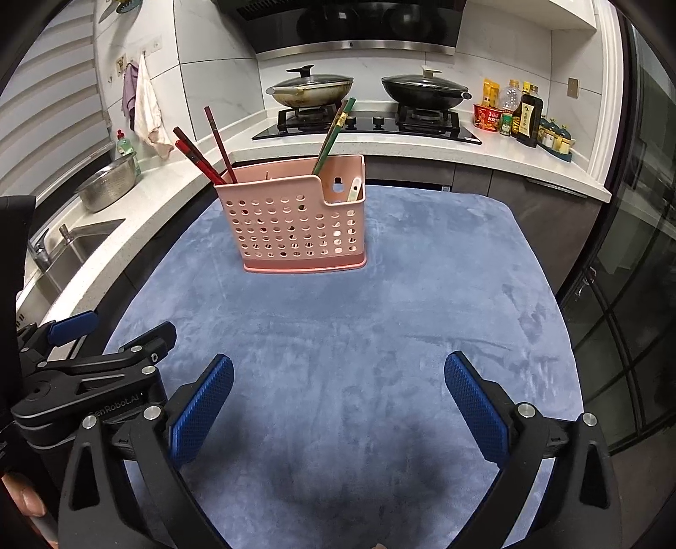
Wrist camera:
[INFO] nearest pick (the spot at pixel (x=548, y=346), the spot at pixel (x=355, y=67)): the spot at pixel (x=548, y=346)
[INFO] farther from viewpoint the spot at pixel (x=335, y=199) vs the spot at pixel (x=470, y=457): the spot at pixel (x=335, y=199)
[INFO] the spot at pixel (x=510, y=200) distance from viewpoint: 66.7 centimeters
[INFO] the spot at pixel (x=387, y=265) depth estimate: 37.1 centimeters
